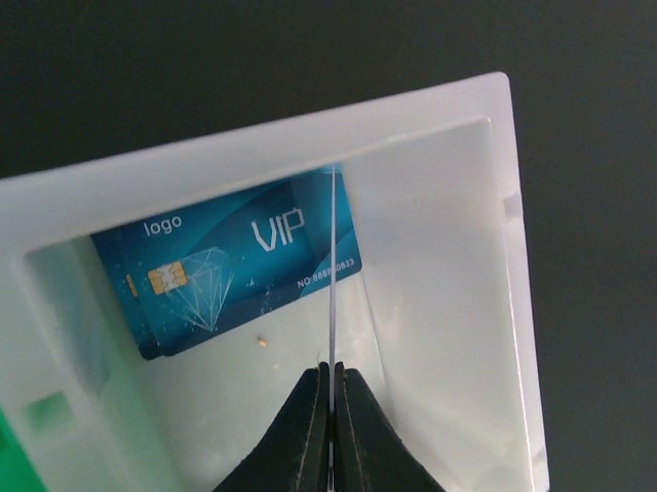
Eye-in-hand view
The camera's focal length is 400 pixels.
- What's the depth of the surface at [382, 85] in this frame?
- 179 millimetres
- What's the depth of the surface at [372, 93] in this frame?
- 177 millimetres
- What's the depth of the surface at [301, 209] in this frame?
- 155 millimetres
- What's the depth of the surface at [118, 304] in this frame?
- 131 millimetres
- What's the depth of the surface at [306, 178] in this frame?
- 154 millimetres
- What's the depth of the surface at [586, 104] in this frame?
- 256 millimetres
